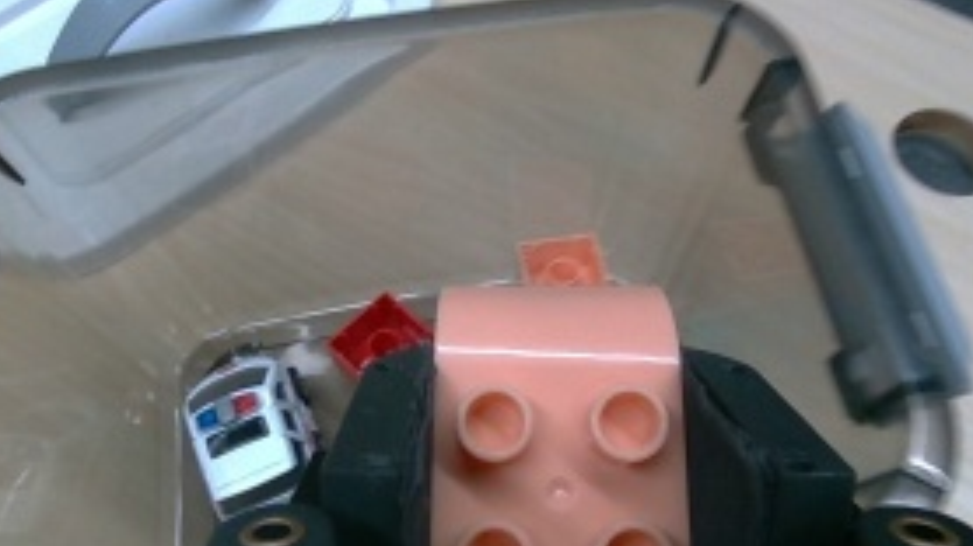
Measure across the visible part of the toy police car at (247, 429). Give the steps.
Physical span ≈ 4.2 cm
Opposite edges: (193, 448), (310, 409)
Span in pixels = √((310 - 193)² + (448 - 409)²) = 123 px
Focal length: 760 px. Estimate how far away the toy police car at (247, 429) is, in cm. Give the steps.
Distance = focal length × physical span / span in pixels = 760 × 4.2 / 123 = 26.0 cm
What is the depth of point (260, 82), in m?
0.210
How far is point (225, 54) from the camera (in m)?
0.202
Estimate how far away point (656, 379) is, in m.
0.097
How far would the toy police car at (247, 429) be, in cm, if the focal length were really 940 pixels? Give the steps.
Distance = focal length × physical span / span in pixels = 940 × 4.2 / 123 = 32.1 cm
